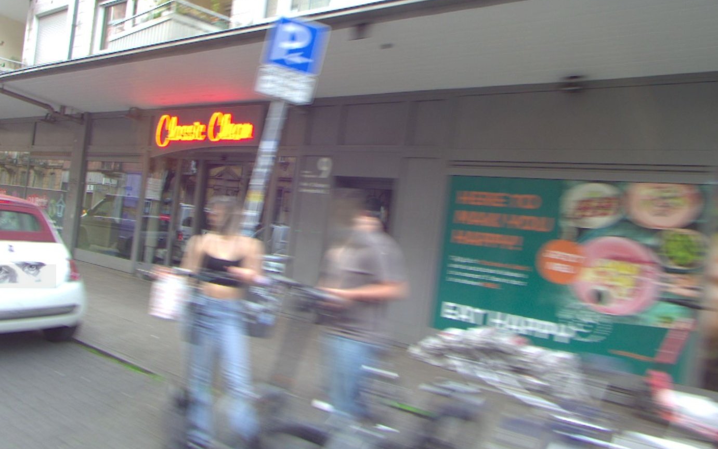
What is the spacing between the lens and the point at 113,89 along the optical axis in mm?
9441

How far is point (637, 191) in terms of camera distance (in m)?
5.70

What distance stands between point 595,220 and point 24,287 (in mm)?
5931

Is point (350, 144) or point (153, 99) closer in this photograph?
point (350, 144)

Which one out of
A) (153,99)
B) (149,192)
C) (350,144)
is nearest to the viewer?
(350,144)

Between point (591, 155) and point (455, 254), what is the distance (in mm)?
1900

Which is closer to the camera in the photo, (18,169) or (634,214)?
(634,214)

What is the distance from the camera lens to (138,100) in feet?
32.5

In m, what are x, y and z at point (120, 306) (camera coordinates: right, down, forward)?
(-3.58, 1.17, 7.45)

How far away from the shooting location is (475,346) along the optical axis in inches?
231

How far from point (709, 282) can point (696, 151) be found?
1.27 meters

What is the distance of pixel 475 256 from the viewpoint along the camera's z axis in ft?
21.5

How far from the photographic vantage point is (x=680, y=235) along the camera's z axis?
18.0ft

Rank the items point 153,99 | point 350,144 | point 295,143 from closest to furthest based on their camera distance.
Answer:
point 350,144, point 295,143, point 153,99

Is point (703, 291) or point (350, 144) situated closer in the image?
point (703, 291)

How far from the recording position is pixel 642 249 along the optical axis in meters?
5.65

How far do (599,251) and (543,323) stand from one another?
99 cm

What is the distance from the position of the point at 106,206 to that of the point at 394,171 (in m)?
8.33

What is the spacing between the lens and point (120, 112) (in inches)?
435

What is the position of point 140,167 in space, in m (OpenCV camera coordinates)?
(-5.57, -1.39, 12.82)

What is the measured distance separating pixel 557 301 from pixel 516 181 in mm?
1438

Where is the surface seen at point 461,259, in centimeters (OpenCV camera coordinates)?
(131, 44, 665)

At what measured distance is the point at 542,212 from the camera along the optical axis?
20.3 ft
